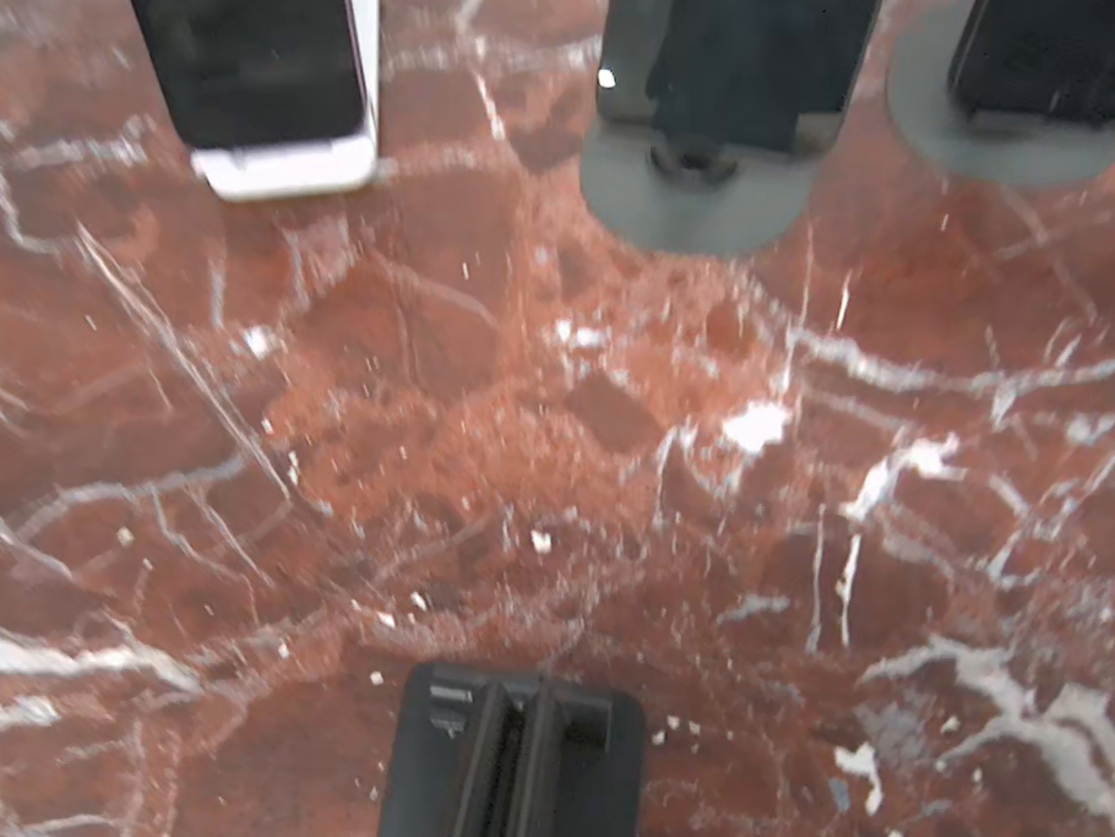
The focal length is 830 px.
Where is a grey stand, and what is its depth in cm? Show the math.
Position in the image: (661, 210)
Edges: (580, 176), (799, 215)
Apparent size = √((799 − 580)² + (215 − 176)²) = 222 px
True size ≈ 7.9 cm
Distance from the camera = focal length × true size / apparent size = 830 × 7.9 / 222 = 29.5 cm
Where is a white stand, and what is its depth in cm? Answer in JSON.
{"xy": [302, 169], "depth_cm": 30.8}
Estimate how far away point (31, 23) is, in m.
0.36
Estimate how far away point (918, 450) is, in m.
0.26
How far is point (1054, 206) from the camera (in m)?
0.28
